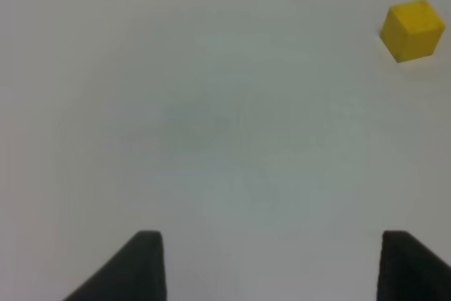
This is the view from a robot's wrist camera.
Input: Need the left-right offset of the yellow cube located at <413, 29> wrt the fingertips. Measure in mm. A rough figure will do.
Output: right 137
